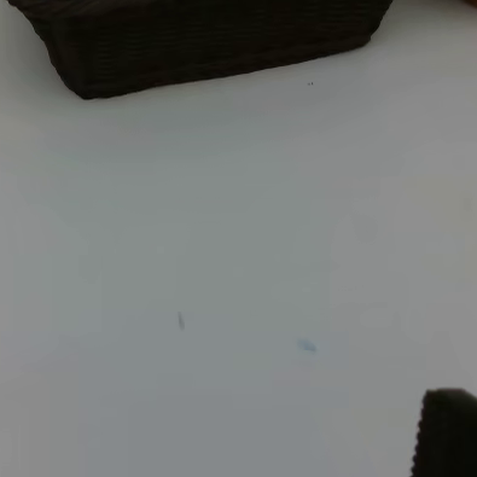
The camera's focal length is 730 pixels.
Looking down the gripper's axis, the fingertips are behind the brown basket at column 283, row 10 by 0.41 metres.
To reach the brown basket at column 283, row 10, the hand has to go right.
